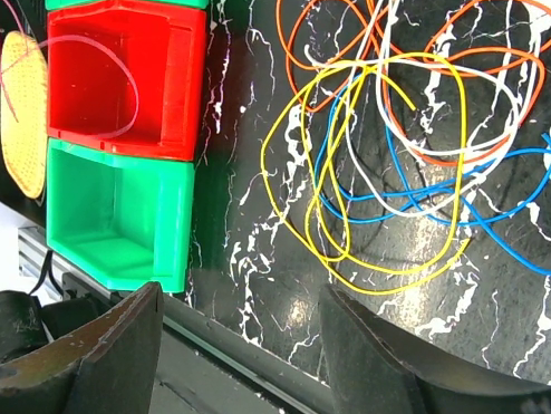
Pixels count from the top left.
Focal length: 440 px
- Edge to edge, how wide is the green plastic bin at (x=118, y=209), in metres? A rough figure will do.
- 0.12 metres.
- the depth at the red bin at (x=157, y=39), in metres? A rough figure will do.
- 0.42 metres.
